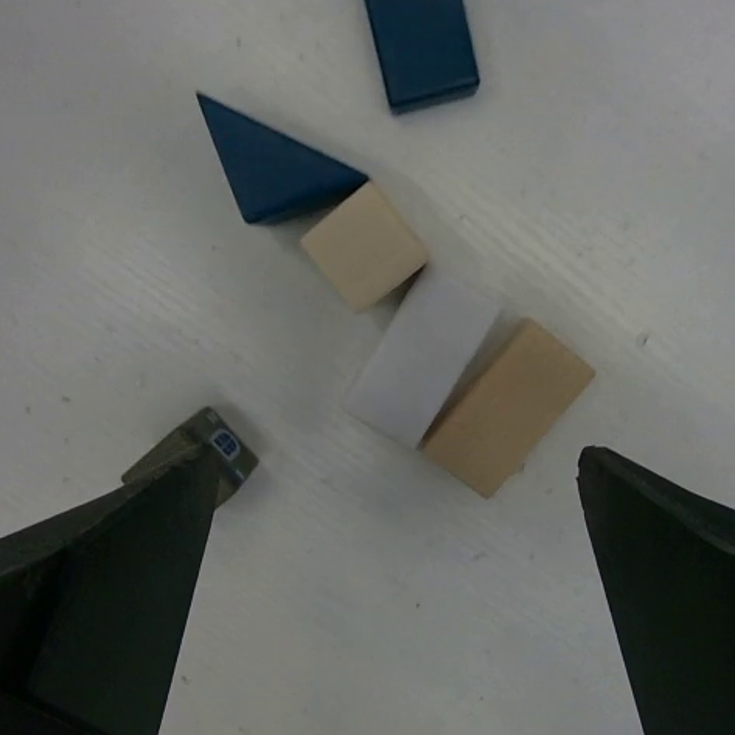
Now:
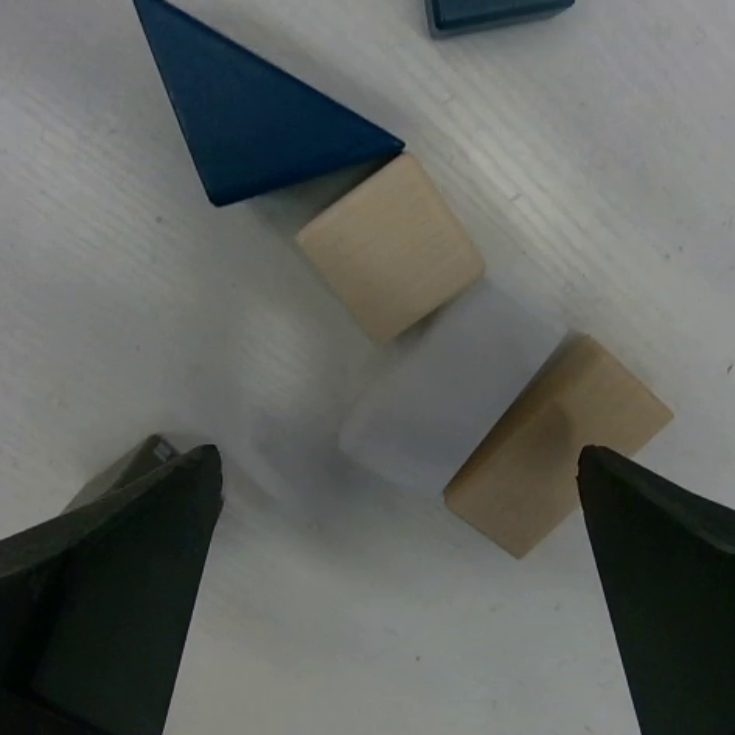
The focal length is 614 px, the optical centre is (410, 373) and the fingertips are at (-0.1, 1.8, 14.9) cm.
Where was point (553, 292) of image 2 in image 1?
[496, 285]
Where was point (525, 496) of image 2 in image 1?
[486, 444]
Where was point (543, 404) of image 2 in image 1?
[491, 367]
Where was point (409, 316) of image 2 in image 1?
[378, 289]
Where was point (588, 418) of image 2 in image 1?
[527, 376]
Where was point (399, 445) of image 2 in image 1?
[385, 405]
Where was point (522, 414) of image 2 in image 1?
[475, 375]
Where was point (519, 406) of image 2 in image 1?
[473, 368]
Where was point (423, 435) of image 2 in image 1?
[403, 397]
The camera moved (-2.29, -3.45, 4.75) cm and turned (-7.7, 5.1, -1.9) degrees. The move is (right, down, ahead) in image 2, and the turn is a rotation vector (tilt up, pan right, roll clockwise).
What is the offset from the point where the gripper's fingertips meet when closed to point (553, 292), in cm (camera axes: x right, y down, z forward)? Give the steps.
Same point in image 1: (496, 285)
Lens distortion: small
With the camera's turn undone = (496, 285) rotated by (7.7, -5.1, 1.9) degrees = (447, 202)
Parallax in x = 447 − 553 = -106 px
Pixels from centre = 447 − 410 = 37 px
Depth = (focal length × move right − pixels from centre × move ahead) / parallax = (614 × (-2.29) − 37 × 4.75) / (-106) = (-1406.06 − 175.75) / (-106) = -1581.81 / (-106) = 14.9 cm
Right of the camera = (x − centre x) × depth / focal length = (553 − 410) × 14.9 / 614 = 3.5 cm
Down from the camera = (y − centre y) × depth / focal length = (292 − 373) × 14.9 / 614 = -2.0 cm
Offset = (right, down, depth) − fingertips = (3.5, -2.0, 14.9) − (-0.1, 1.8, 14.9) = (3.6, -3.8, 0.0) cm
Between the fingers? no
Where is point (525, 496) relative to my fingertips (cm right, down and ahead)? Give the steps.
Same point in image 1: (486, 444)
Lens distortion: small
With the camera's turn undone = (486, 444) rotated by (7.7, -5.1, 1.9) degrees = (430, 362)
Parallax in y = 362 − 496 = -134 px
Pixels from centre = 362 − 373 = -11 px
Depth = (focal length × move down − pixels from centre × move ahead) / parallax = (614 × (-3.45) − (-11) × 4.75) / (-134) = (-2118.3 − (-52.25)) / (-134) = -2066.05 / (-134) = 15.4 cm
Right of the camera = (x − centre x) × depth / focal length = (525 − 410) × 15.4 / 614 = 2.9 cm
Down from the camera = (y − centre y) × depth / focal length = (496 − 373) × 15.4 / 614 = 3.1 cm
Offset = (right, down, depth) − fingertips = (2.9, 3.1, 15.4) − (-0.1, 1.8, 14.9) = (3.0, 1.3, 0.5) cm
Between the fingers? maybe
